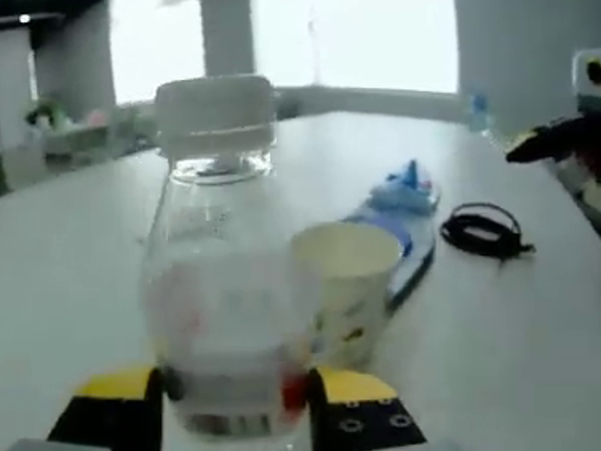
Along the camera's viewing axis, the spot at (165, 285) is 7.6 centimetres out.
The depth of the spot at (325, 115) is 183.7 centimetres.
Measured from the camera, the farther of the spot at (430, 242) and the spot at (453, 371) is the spot at (430, 242).
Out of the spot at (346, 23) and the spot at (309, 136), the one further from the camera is the spot at (346, 23).
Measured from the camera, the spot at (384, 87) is 239.7 centimetres away.
